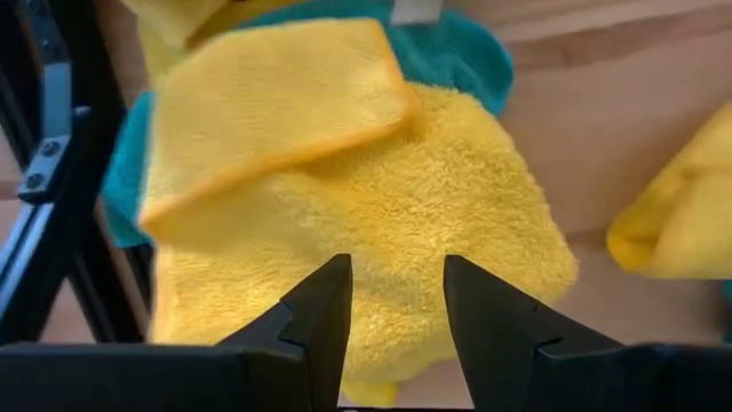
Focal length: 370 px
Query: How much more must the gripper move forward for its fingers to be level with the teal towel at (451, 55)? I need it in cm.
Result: 8.0 cm
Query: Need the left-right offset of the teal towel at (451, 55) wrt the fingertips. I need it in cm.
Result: 2.6 cm to the right
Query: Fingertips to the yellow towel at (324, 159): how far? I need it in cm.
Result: 5.0 cm
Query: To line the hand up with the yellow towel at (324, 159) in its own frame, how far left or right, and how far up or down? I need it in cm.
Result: 2.6 cm to the left; 2.7 cm up
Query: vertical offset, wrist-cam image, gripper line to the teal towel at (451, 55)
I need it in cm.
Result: 6.4 cm up
